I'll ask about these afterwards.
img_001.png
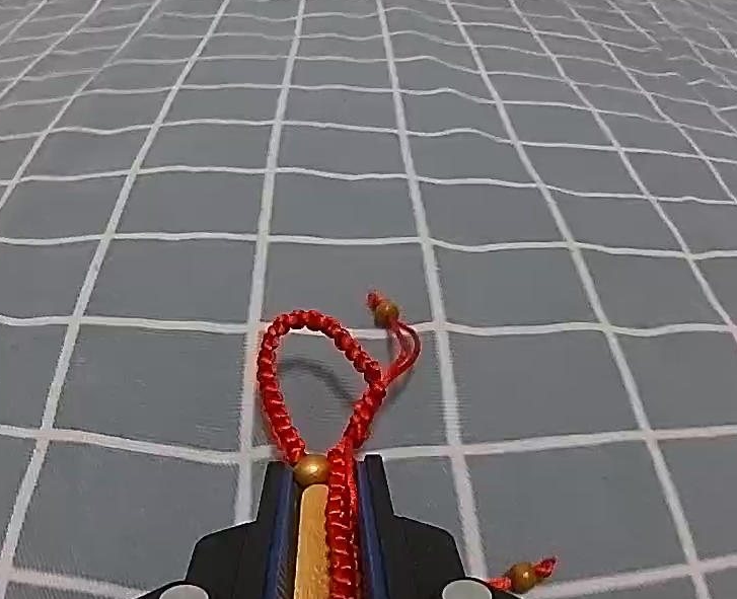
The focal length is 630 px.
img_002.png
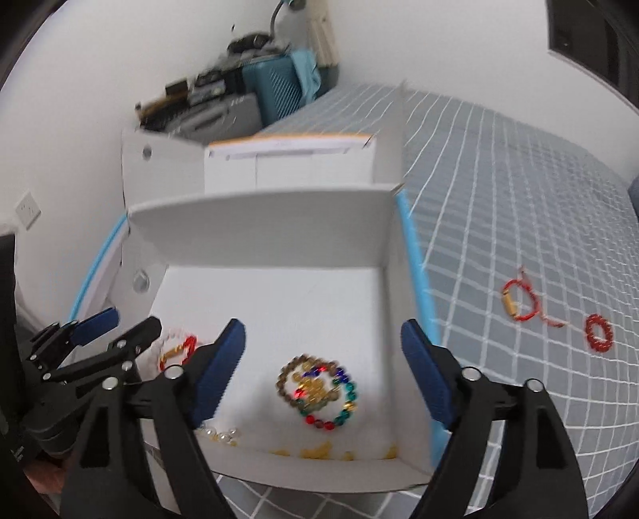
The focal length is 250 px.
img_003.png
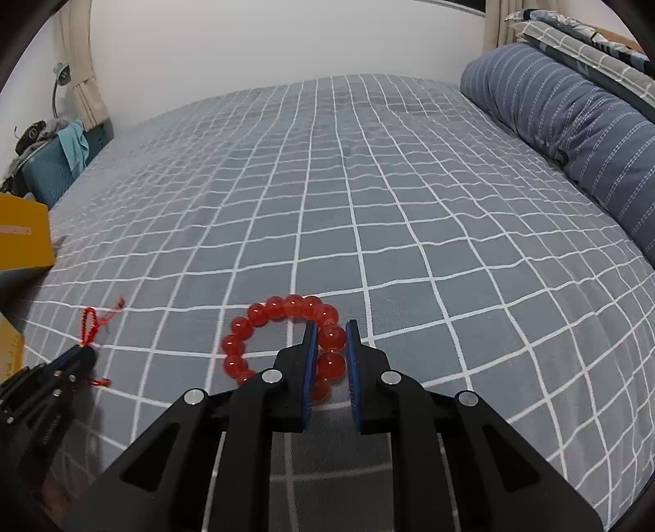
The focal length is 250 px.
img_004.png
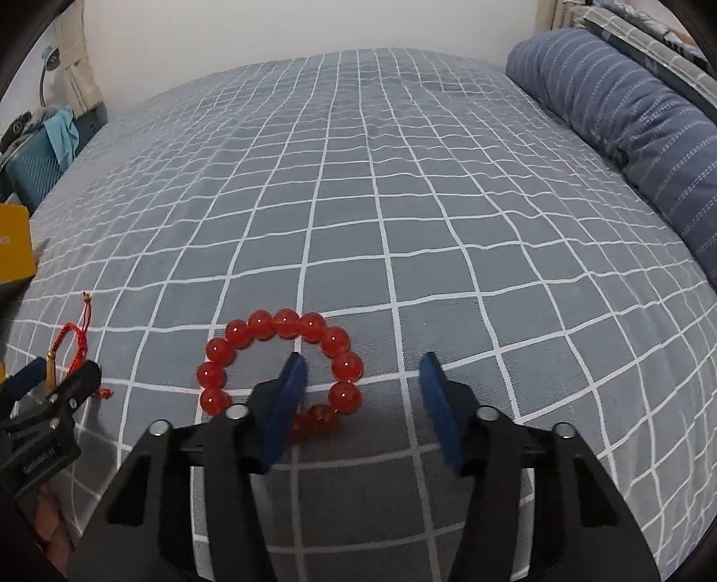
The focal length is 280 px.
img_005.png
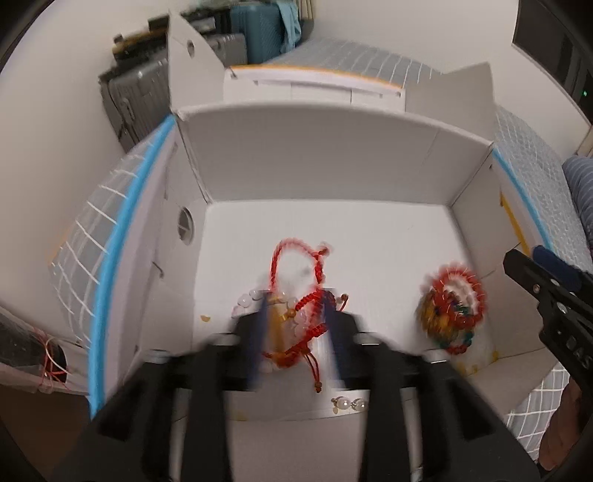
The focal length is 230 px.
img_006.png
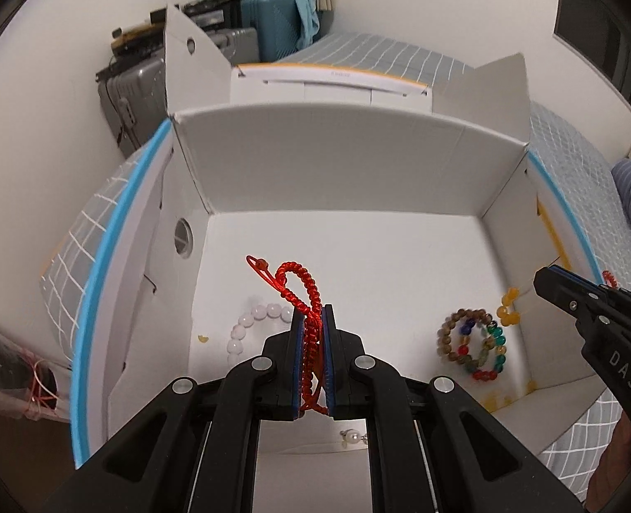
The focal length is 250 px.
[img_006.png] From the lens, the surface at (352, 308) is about twenty-one centimetres away.
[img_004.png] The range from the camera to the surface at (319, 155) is twenty-seven centimetres.
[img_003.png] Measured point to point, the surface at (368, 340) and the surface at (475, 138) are fifty-one centimetres apart.
